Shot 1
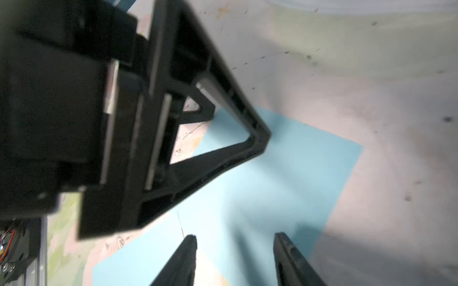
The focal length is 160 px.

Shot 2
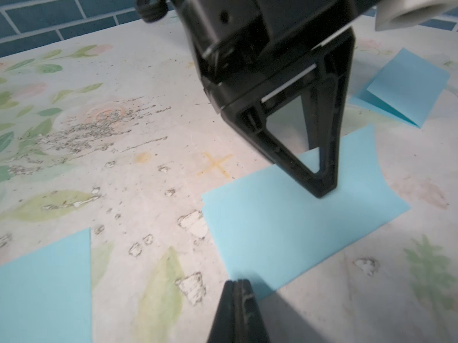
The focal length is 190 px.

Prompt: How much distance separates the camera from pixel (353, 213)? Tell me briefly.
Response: Approximately 11.8 cm.

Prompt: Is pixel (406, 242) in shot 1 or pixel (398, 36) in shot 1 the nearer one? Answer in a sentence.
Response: That's pixel (406, 242) in shot 1.

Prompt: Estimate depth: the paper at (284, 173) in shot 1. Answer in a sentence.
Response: That's 11.7 cm.

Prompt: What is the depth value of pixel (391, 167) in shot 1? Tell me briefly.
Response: About 9.4 cm.

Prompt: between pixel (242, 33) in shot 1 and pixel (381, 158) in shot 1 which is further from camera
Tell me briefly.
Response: pixel (242, 33) in shot 1

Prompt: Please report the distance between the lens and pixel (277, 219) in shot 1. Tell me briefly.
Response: Roughly 11.0 cm.

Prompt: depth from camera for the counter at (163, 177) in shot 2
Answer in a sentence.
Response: It's roughly 14.7 cm from the lens.

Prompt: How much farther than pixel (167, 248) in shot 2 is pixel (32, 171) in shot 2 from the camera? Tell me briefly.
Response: by 4.8 cm

